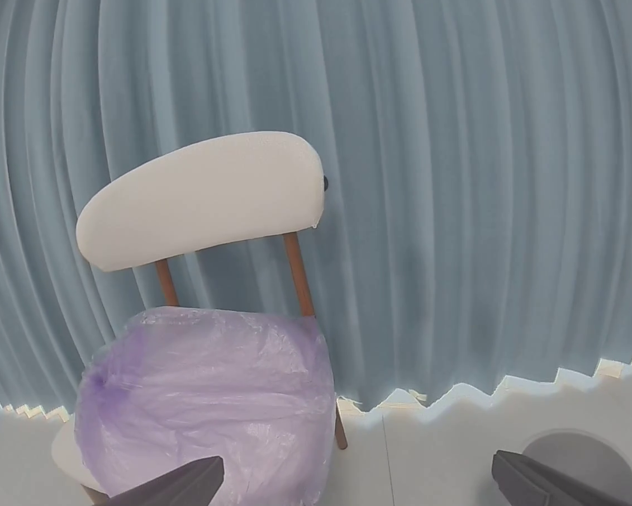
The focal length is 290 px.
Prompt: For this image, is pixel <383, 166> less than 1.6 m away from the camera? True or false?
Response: True.

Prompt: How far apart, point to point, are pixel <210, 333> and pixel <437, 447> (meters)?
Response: 0.663 m

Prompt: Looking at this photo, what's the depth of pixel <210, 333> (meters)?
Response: About 0.386 m from the camera.

